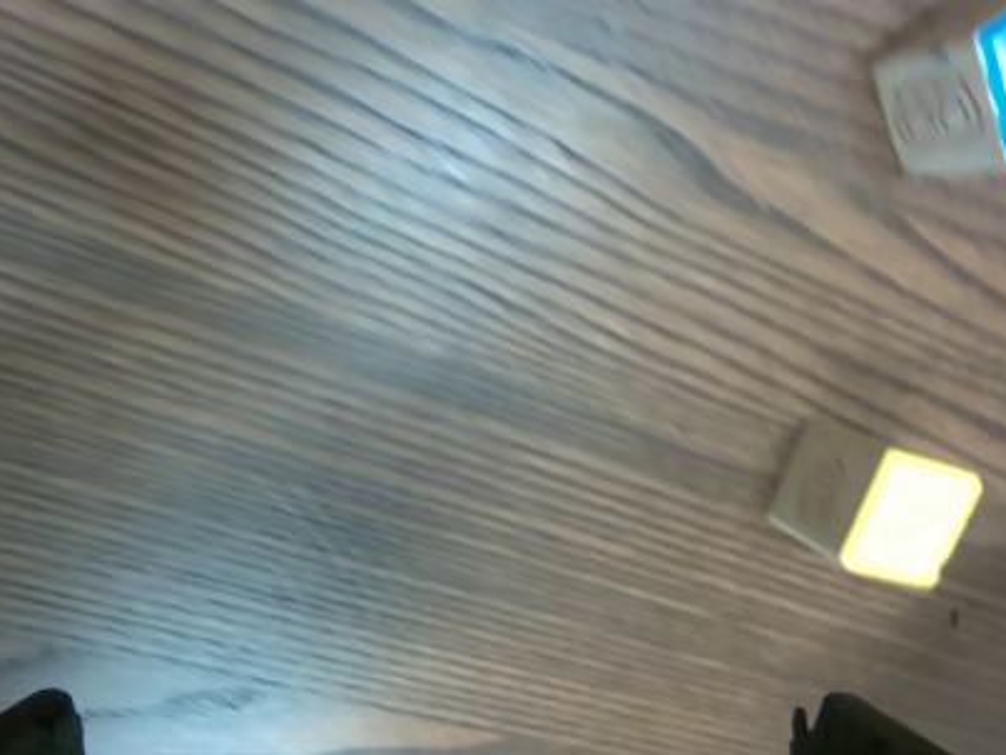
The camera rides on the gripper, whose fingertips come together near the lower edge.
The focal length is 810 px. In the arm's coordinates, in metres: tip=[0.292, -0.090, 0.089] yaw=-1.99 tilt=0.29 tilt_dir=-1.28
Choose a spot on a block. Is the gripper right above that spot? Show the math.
Block: pixel (875, 502)
Going straight down, the gripper lands at: (335, 483)
Error right in the image ≈ 0.120 m
Error up in the image ≈ -0.002 m
Image right, in the arm's axes = (cos(yaw), sin(yaw)) = (cos(-1.99), sin(-1.99)) = (-0.407, -0.913)
Image up, in the arm's axes = (-sin(yaw), cos(yaw)) = (0.913, -0.407)
Move = error right × image right + error up × image up = 0.120 × (-0.407, -0.913) + (-0.002) × (0.913, -0.407) = (-0.051, -0.109) m
Target = tip + move = (0.292, -0.090) + (-0.051, -0.109) = (0.241, -0.199) m
Distance to move = √((-0.051)² + (-0.109)²) = 0.120 m
Lined up (within 0.02 m)? 0.120 ≥ 0.02, so no
